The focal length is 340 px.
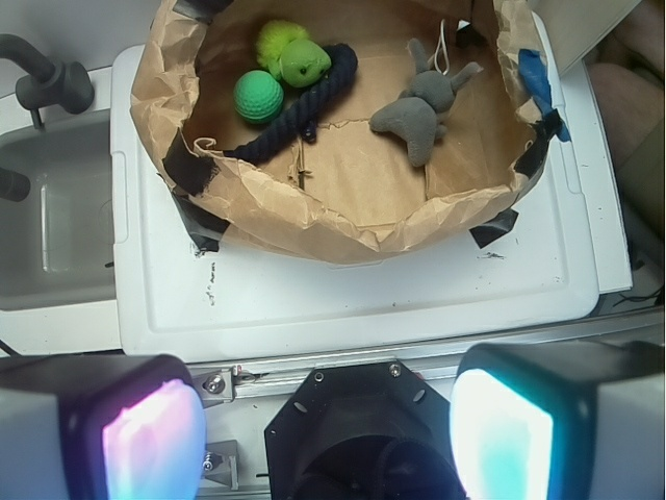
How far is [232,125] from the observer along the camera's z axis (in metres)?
0.293

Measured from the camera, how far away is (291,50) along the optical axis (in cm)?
25.5

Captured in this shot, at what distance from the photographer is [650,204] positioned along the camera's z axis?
0.376 m

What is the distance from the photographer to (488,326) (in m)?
0.274

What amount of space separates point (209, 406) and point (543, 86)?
0.317 metres

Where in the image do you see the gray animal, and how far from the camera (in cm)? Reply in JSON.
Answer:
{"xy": [421, 114], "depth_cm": 25.1}

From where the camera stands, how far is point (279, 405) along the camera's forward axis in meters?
0.269

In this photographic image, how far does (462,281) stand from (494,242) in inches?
1.71

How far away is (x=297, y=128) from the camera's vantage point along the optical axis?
0.276 meters

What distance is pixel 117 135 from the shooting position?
29.2 centimetres

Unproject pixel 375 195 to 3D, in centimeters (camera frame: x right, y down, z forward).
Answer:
(4.8, -4.9, 28.2)

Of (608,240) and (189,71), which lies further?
(608,240)

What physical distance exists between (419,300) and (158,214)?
22.7cm

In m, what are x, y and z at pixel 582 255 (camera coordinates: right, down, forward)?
(0.227, 0.001, 0.280)

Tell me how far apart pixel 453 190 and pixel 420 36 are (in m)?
0.144

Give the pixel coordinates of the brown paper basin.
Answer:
[313,214]

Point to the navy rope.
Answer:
(303, 104)

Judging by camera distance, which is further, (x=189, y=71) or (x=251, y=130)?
(x=251, y=130)

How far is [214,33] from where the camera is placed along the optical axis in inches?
10.47
